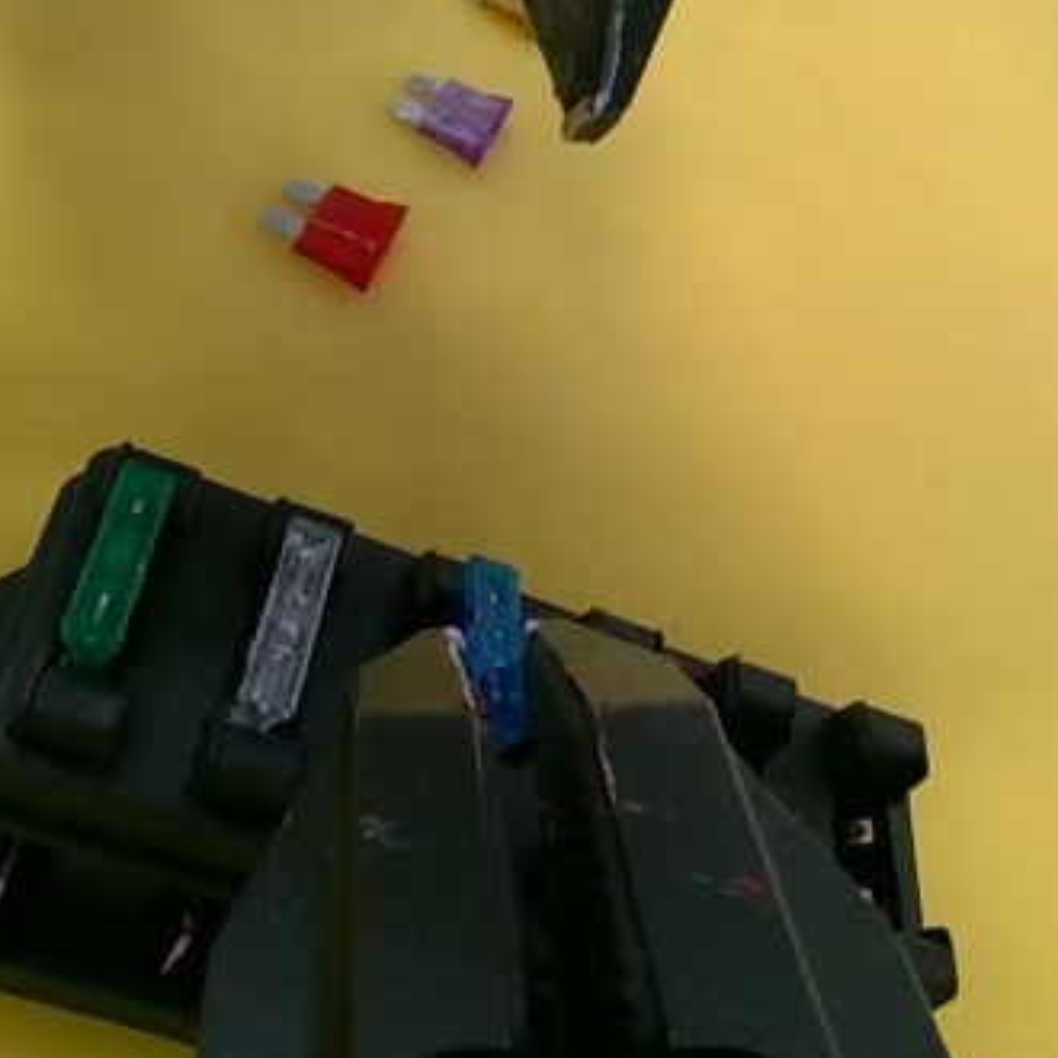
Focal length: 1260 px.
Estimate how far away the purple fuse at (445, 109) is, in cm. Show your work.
Actual size ≈ 1.9 cm
Endpoints: (403, 89), (498, 136)
Apparent size = √((498 − 403)² + (136 − 89)²) = 106 px
Depth = focal length × actual size / apparent size = 1260 × 1.9 / 106 = 22.6 cm
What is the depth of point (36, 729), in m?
0.110
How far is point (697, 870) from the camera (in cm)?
6.6
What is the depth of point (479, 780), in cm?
7.1
